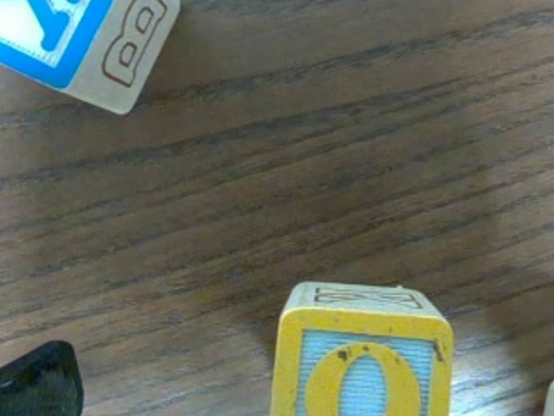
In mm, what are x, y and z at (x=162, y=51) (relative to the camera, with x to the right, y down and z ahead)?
(-27, -37, 135)

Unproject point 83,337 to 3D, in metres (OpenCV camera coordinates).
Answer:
(-0.044, 0.029, 0.137)

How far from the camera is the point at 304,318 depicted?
0.330ft

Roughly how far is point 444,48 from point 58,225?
0.098 metres

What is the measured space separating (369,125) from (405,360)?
0.055 metres

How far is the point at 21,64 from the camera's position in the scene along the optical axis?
105mm

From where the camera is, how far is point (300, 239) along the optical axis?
13.2 cm

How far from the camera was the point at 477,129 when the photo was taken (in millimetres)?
127

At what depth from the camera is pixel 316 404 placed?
0.100 metres

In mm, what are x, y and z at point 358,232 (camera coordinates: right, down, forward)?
(19, 6, 131)

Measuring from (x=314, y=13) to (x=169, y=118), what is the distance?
0.137ft

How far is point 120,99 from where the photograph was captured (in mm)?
127

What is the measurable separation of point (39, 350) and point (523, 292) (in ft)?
0.324

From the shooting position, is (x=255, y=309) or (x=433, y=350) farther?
(x=255, y=309)

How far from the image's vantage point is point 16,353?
0.455 ft

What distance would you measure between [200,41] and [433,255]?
0.074 meters

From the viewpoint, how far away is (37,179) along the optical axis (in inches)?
5.42

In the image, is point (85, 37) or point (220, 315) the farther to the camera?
point (220, 315)

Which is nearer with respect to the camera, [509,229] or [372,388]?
[372,388]

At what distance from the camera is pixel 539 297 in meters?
0.126

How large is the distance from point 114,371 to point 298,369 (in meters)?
0.054
